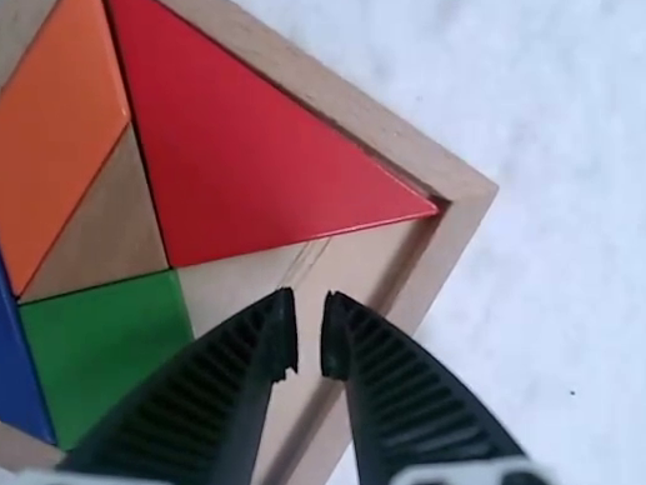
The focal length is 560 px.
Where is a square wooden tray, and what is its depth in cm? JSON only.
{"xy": [394, 268], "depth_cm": 15.0}
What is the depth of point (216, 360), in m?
0.107
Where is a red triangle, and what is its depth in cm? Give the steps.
Location: (250, 174)
Endpoints: (164, 240), (274, 87)
Size in the image = √((274 - 164)² + (240 - 87)²) = 188 px
Real size ≈ 4.5 cm
Depth = focal length · real size / size in the image = 560 · 4.5 / 188 = 13.4 cm
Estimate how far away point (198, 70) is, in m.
0.131
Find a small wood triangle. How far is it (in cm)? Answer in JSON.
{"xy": [109, 243], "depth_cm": 13.1}
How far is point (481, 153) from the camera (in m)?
0.154
